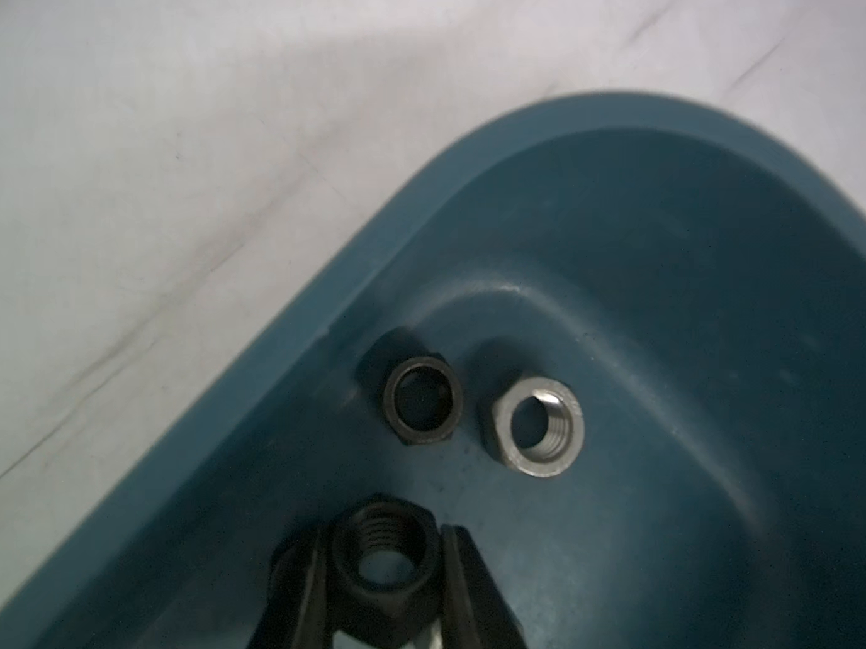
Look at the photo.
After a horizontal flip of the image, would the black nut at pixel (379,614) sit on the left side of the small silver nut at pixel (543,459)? no
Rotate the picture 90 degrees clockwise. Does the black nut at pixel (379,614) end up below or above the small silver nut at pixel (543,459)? above
